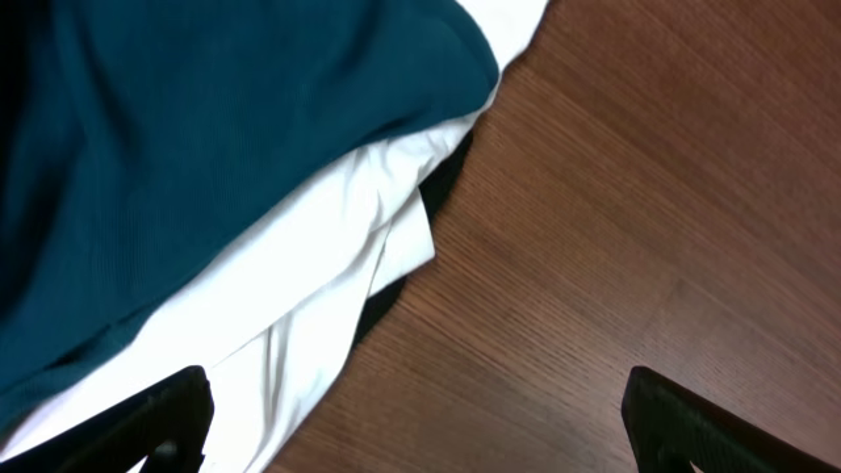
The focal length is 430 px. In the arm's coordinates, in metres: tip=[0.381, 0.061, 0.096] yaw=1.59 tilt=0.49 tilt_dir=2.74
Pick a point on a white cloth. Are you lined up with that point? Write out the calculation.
White cloth: at (264, 315)
Spot straight below the gripper: (370, 308)
Offset right in the picture ≈ -0.043 m
Offset up in the picture ≈ 0.002 m
Picture right, in the arm's axes = (cos(yaw), sin(yaw)) = (cos(1.59), sin(1.59)) = (-0.019, 1.000)
Picture up, in the arm's axes = (-sin(yaw), cos(yaw)) = (-1.000, -0.019)
Move = offset right * picture right + offset up * picture up = -0.043 * (-0.019, 1.000) + 0.002 * (-1.000, -0.019) = (-0.001, -0.043) m
Target = tip + move = (0.381, 0.061) + (-0.001, -0.043) = (0.380, 0.018) m
Length of the move = sqrt((-0.001)^2 + (-0.043)^2) = 0.043 m
Lined up (within 0.02 m)? 0.043 >= 0.02, so no
